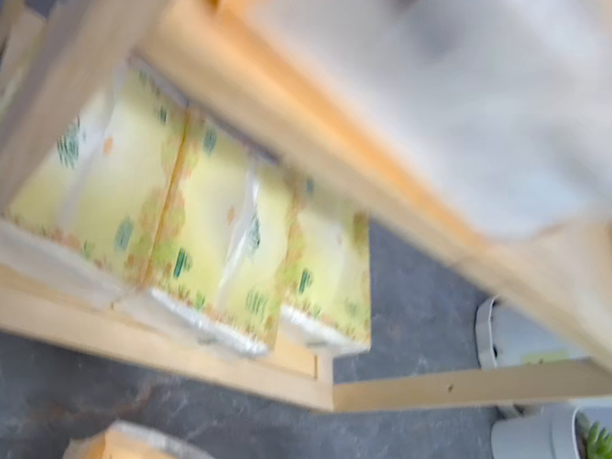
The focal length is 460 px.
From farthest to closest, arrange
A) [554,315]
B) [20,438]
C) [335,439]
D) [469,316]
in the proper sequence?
1. [469,316]
2. [335,439]
3. [20,438]
4. [554,315]

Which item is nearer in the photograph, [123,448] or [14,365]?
[123,448]

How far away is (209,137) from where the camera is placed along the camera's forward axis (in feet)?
0.932

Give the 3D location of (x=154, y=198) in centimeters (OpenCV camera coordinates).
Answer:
(-8.2, -1.6, 24.2)

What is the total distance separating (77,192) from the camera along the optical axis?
211 mm

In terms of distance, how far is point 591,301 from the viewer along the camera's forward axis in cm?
21.6

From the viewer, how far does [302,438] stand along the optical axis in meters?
0.370

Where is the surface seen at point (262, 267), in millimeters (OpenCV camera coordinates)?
(-28, 22, 289)

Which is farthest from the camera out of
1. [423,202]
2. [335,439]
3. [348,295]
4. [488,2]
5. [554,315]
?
[335,439]

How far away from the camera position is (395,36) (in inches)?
3.21

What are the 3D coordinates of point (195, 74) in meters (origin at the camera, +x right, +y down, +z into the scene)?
(-0.018, -0.024, 0.076)

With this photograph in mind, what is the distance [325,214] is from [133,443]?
212mm

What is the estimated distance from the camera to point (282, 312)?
0.304 meters

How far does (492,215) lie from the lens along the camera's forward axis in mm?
127

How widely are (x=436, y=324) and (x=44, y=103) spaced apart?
22.58 inches

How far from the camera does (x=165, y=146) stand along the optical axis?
259mm

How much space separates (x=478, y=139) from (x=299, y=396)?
277 mm

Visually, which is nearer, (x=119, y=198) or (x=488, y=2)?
(x=488, y=2)

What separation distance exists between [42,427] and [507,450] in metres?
0.562

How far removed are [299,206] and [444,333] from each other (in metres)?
0.354

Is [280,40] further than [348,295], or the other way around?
[348,295]

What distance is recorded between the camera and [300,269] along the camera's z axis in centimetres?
31.5

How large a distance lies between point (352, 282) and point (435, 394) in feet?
0.292
